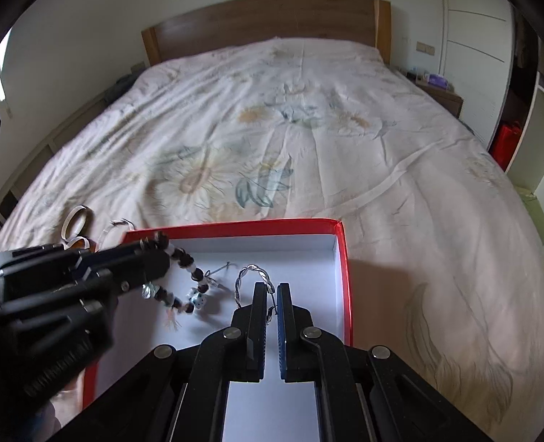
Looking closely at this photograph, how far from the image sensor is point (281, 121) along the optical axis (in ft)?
1.221

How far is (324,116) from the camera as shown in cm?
37.2

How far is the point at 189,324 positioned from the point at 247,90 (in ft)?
1.879

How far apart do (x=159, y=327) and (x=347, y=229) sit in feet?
0.643

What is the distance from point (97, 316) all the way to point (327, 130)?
1.184 feet

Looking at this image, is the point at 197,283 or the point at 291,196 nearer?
the point at 197,283

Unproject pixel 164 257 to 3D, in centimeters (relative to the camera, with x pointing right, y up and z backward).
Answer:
(-6.5, -2.1, -12.3)

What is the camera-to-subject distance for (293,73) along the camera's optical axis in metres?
0.662

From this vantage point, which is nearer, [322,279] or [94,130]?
[322,279]

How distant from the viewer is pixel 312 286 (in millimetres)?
170

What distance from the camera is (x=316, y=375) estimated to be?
0.058 metres

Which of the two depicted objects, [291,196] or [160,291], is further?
[291,196]

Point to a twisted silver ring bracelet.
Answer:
(253, 275)

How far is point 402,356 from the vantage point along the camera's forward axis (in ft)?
0.415

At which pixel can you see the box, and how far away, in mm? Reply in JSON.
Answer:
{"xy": [341, 260], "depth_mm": 148}

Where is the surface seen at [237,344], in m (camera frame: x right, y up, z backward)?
(-0.012, -0.042, -0.068)

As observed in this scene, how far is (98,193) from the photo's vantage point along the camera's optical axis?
303 millimetres

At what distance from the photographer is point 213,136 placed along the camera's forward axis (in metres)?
0.364

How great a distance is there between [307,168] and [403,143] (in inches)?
6.86
